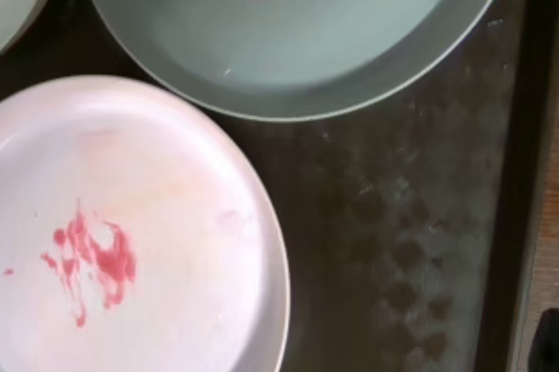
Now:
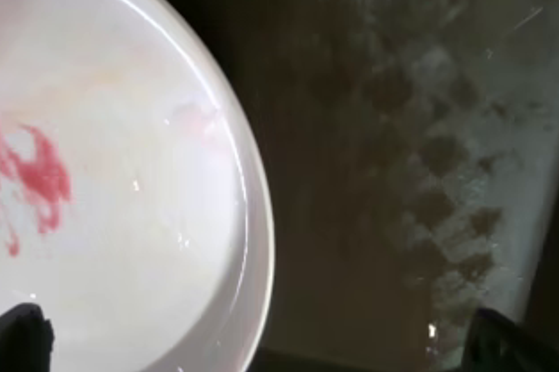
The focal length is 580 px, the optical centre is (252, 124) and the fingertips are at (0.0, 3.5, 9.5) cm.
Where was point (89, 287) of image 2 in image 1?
[137, 354]
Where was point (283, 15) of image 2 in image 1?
[301, 153]
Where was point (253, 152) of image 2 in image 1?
[280, 246]
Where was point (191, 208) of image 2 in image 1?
[226, 290]
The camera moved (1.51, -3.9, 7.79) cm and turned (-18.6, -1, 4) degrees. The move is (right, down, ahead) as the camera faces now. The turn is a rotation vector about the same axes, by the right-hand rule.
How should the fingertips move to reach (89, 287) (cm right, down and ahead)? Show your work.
Same point in image 1: (137, 354)
Lens distortion: small
With the camera's turn undone = (137, 354) rotated by (18.6, 1, -4) degrees = (164, 161)
Shift in y = 161 - 287 = -126 px
Pixels from centre = 161 - 124 = 37 px
Depth = (focal length · move down - pixels from centre · move ahead) / shift = (580 · (-3.9) - 37 · 7.79) / (-126) = (-2262 - 288.23) / (-126) = -2550.23 / (-126) = 20.2 cm
Right of the camera = (x - centre x) · depth / focal length = (89 - 252) · 20.2 / 580 = -5.7 cm
Down from the camera = (y - centre y) · depth / focal length = (287 - 124) · 20.2 / 580 = 5.7 cm
From the fingertips = (right, down, depth) - fingertips = (-5.7, 5.7, 20.2) - (0.0, 3.5, 9.5) = (-5.7, 2.2, 10.7) cm
Would closing now pinch that exact spot? no
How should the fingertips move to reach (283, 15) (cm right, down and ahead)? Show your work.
Same point in image 1: (301, 153)
Lens distortion: small
With the camera's turn undone = (301, 153) rotated by (18.6, 1, -4) degrees = (309, -43)
Shift in y = -43 - 15 = -58 px
Pixels from centre = -43 - 124 = -167 px
Depth = (focal length · move down - pixels from centre · move ahead) / shift = (580 · (-3.9) - (-167) · 7.79) / (-58) = (-2262 - (-1300.93)) / (-58) = -961.07 / (-58) = 16.6 cm
Right of the camera = (x - centre x) · depth / focal length = (283 - 252) · 16.6 / 580 = 0.9 cm
Down from the camera = (y - centre y) · depth / focal length = (15 - 124) · 16.6 / 580 = -3.1 cm
From the fingertips = (right, down, depth) - fingertips = (0.9, -3.1, 16.6) - (0.0, 3.5, 9.5) = (0.9, -6.6, 7.1) cm
Would closing now pinch that exact spot? no
